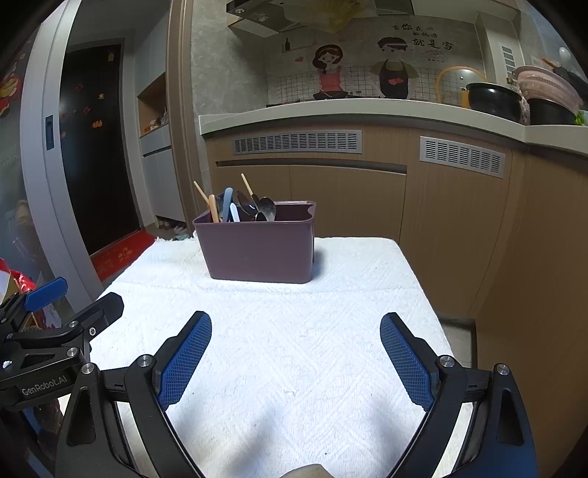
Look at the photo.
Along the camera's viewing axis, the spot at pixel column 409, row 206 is 68 cm out.
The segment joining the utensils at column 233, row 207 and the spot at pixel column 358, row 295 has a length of 25 cm.
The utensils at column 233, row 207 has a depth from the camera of 38 cm.
